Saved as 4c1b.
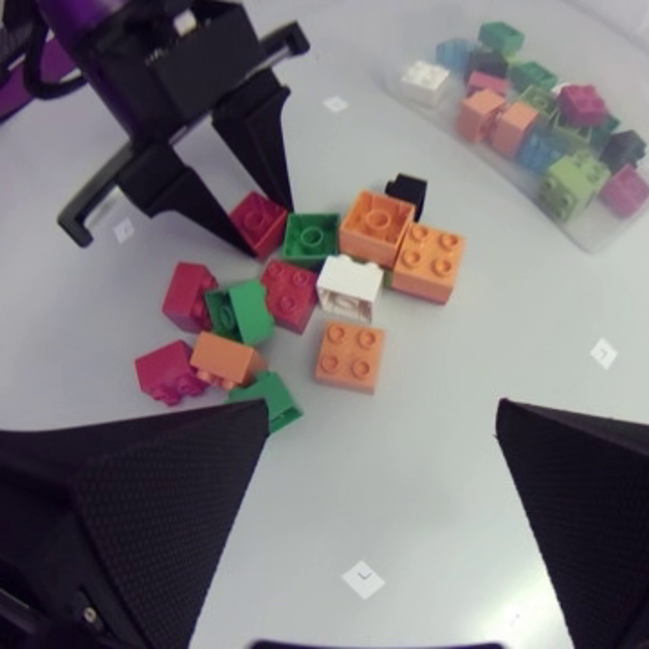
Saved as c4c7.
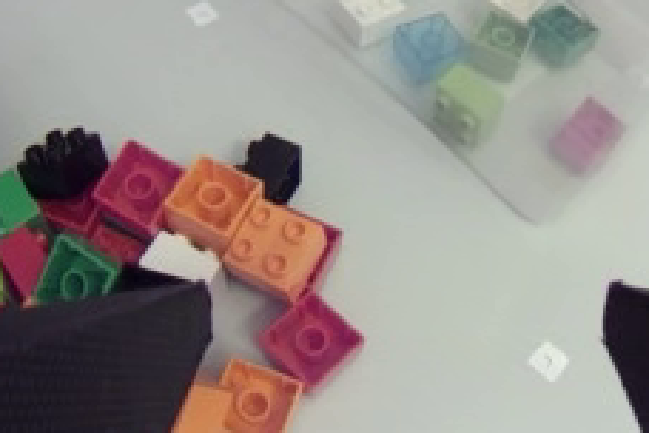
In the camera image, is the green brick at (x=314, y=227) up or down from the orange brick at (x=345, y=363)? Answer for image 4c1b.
up
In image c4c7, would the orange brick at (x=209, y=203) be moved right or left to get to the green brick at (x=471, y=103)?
right
